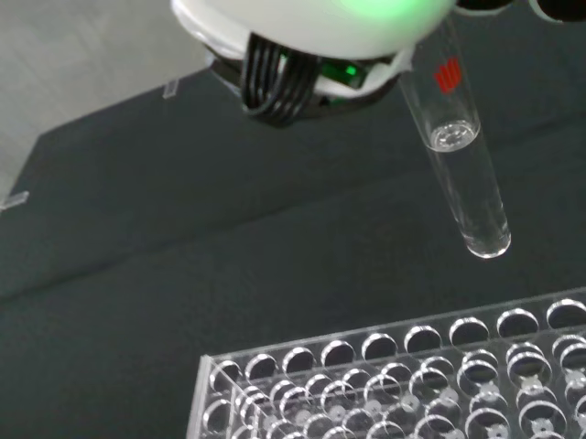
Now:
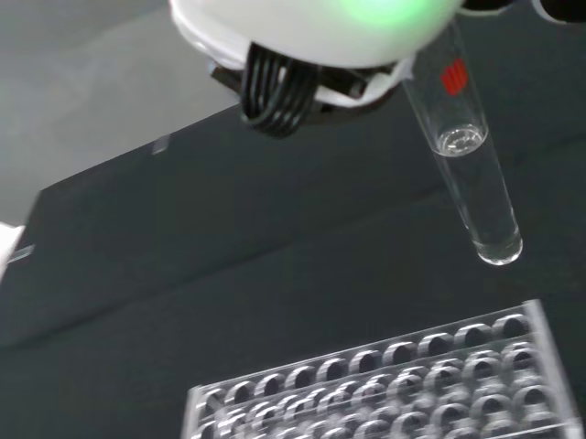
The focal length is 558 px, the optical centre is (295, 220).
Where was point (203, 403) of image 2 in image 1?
[214, 376]
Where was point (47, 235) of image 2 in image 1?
[45, 181]
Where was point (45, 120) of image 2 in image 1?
[48, 60]
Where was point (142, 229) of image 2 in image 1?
[149, 177]
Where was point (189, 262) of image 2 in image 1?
[201, 215]
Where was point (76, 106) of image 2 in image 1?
[82, 45]
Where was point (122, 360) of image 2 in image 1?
[122, 321]
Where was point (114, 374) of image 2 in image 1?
[113, 336]
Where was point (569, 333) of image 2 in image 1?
out of view
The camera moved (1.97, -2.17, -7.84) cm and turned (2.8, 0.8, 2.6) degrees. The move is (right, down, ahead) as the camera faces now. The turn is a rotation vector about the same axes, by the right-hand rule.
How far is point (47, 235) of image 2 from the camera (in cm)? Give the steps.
Same point in image 1: (45, 181)
Lens distortion: small
Without the rotation = (45, 181) rotated by (-2.8, -0.8, -2.6) degrees = (35, 220)
Parallax in y = 220 − 235 = -15 px
Pixels from centre = 220 − 220 = 0 px
Depth = (focal length × move down − pixels from centre × move ahead) / parallax = (558 × (-2.17) − 0 × (-7.84)) / (-15) = (-1210.86 − 0) / (-15) = -1210.86 / (-15) = 80.7 cm
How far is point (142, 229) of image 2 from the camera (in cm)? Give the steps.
Same point in image 1: (149, 177)
Lens distortion: small
Without the rotation = (149, 177) rotated by (-2.8, -0.8, -2.6) degrees = (140, 211)
Parallax in y = 211 − 229 = -18 px
Pixels from centre = 211 − 220 = -9 px
Depth = (focal length × move down − pixels from centre × move ahead) / parallax = (558 × (-2.17) − (-9) × (-7.84)) / (-18) = (-1210.86 − 70.56) / (-18) = -1281.42 / (-18) = 71.2 cm
